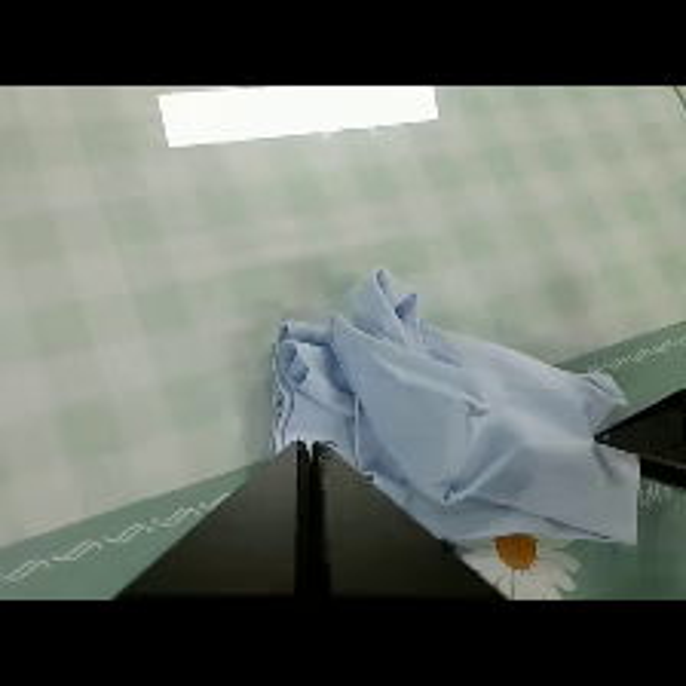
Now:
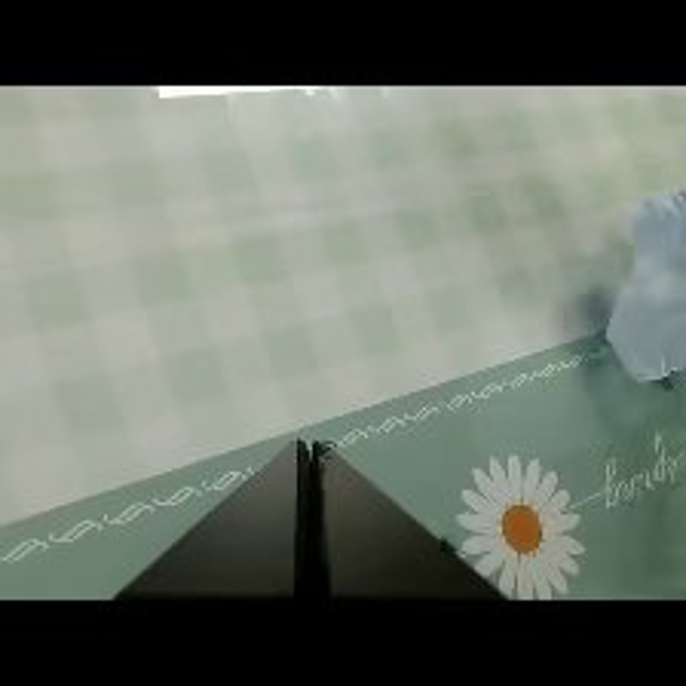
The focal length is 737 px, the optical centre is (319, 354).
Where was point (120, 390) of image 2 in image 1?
[120, 415]
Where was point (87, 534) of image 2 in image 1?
[88, 552]
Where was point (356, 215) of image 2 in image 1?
[346, 248]
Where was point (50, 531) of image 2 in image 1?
[53, 550]
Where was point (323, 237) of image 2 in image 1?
[314, 269]
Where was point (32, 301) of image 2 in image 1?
[36, 333]
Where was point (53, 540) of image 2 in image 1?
[56, 559]
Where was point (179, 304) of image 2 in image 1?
[176, 334]
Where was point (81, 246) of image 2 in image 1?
[83, 281]
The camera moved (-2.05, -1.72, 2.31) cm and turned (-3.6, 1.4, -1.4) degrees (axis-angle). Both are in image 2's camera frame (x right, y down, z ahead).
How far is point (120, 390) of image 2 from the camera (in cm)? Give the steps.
In image 1: (120, 415)
Lens distortion: small
Corrected for the turn = (120, 415) rotated by (3.6, -1.4, 1.4) degrees = (100, 364)
Parallax in y = 364 - 390 = -26 px
Pixels from centre = 364 - 354 = 10 px
Depth = (focal length * move down - pixels from centre * move ahead) / parallax = (737 * (-1.72) - 10 * 2.31) / (-26) = (-1267.64 - 23.1) / (-26) = -1290.74 / (-26) = 49.6 cm
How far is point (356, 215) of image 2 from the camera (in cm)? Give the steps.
In image 1: (346, 248)
Lens distortion: small
Corrected for the turn = (346, 248) rotated by (3.6, -1.4, 1.4) degrees = (331, 201)
Parallax in x = 331 - 356 = -25 px
Pixels from centre = 331 - 319 = 12 px
Depth = (focal length * move right - pixels from centre * move ahead) / parallax = (737 * (-2.05) - 12 * 2.31) / (-25) = (-1510.85 - 27.72) / (-25) = -1538.57 / (-25) = 61.5 cm
